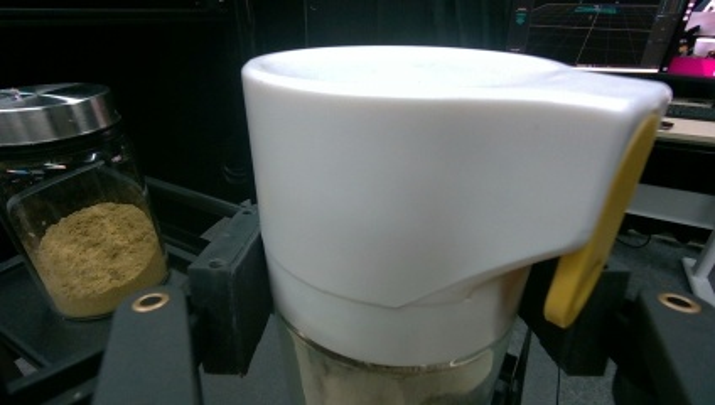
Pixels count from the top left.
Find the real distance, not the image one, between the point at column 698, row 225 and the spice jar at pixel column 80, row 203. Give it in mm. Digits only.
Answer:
1959
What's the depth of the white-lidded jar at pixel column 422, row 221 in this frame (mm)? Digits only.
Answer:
54
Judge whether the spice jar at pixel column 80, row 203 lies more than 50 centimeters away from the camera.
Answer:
no
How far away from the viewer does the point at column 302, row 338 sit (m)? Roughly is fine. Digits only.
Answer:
0.07
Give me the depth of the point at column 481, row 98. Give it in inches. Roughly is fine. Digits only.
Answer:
2
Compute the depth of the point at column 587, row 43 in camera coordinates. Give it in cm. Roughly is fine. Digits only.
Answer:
144
